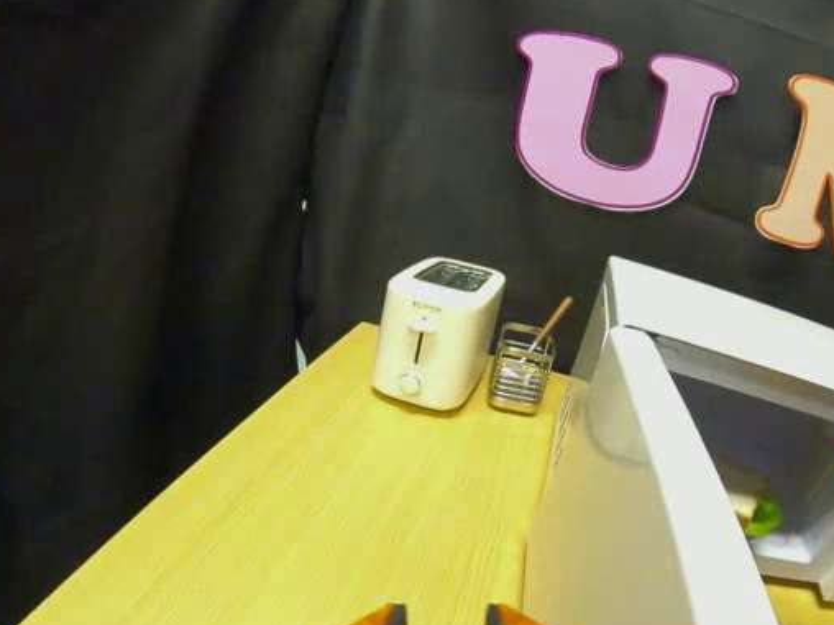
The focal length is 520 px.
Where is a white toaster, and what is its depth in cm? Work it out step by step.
Position in the image: (444, 296)
Edges: (381, 321), (489, 344)
Apparent size = √((489 - 381)² + (344 - 321)²) = 110 px
Real size ≈ 13.3 cm
Depth = focal length × real size / apparent size = 520 × 13.3 / 110 = 62.9 cm
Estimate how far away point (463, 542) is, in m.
0.456
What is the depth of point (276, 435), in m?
0.539
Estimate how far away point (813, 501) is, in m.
0.463
